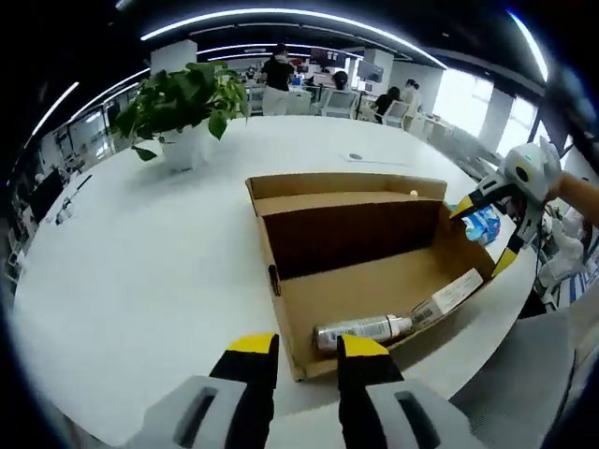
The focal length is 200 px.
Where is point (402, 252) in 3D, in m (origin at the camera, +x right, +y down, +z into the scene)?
(0.156, 0.013, 0.302)

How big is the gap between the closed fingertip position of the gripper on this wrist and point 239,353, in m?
0.052

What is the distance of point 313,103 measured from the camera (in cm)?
238.0

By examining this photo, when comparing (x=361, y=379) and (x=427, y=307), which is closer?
(x=361, y=379)

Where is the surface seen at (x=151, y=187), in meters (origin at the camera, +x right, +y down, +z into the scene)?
(-0.405, -0.147, 0.372)

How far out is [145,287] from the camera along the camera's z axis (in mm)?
210

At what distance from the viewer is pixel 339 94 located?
194.7 centimetres

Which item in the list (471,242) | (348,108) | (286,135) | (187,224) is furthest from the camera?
(348,108)

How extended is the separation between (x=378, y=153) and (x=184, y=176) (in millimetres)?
605

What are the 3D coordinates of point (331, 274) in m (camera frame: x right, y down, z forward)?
(0.031, 0.040, 0.260)

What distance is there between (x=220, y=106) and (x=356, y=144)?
47.5cm

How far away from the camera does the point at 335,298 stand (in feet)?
0.777

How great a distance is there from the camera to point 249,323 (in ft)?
0.680

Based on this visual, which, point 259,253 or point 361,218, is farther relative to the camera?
point 259,253

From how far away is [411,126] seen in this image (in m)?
2.946

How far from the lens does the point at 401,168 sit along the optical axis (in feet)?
1.785

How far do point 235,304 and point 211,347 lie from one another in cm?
6.2

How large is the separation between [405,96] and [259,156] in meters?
3.308

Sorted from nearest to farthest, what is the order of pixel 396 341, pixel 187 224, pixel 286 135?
pixel 396 341
pixel 187 224
pixel 286 135

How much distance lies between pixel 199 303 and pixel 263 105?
9.318ft

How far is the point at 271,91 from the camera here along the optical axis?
1.971 meters

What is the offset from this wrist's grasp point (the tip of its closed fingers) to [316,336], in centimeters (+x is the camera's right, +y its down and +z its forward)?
(1.0, 4.0, 5.6)

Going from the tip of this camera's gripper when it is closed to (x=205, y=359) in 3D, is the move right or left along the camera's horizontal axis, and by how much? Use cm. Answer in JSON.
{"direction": "left", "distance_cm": 11.2}

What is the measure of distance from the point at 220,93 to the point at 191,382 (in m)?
0.546

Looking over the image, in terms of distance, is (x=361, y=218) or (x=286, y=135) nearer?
(x=361, y=218)

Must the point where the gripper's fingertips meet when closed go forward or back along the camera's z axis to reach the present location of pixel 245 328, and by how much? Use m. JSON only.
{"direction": "forward", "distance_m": 0.078}

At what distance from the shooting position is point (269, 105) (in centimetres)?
214.6
